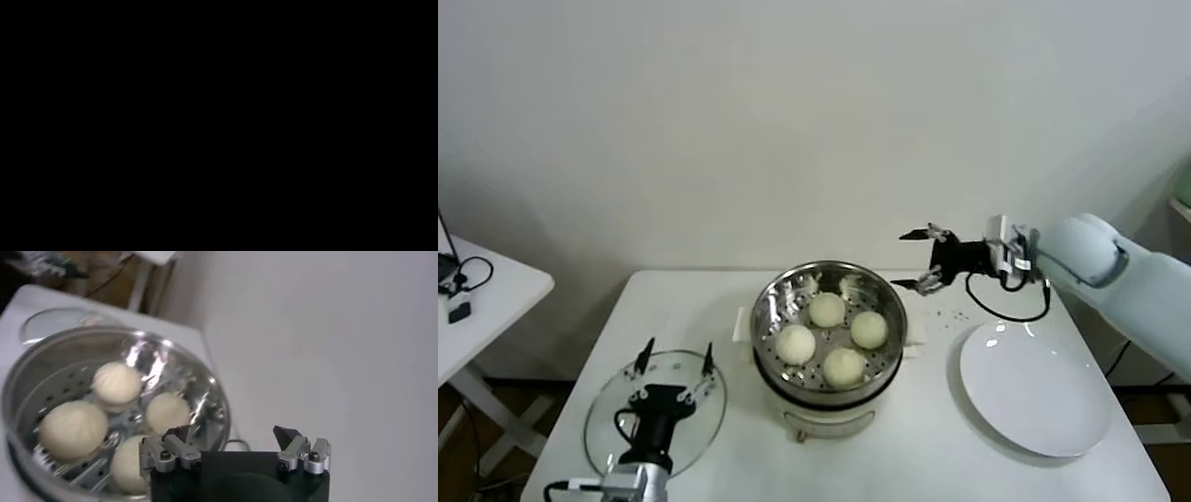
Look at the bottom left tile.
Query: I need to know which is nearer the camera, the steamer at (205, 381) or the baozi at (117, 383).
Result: the baozi
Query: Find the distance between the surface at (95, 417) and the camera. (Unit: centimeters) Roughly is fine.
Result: 30 cm
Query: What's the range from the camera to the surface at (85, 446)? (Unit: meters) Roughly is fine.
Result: 0.29 m
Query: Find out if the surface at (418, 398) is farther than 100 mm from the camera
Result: yes
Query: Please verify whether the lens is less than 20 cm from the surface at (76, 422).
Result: no
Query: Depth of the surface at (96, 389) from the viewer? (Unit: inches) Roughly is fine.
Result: 14 in
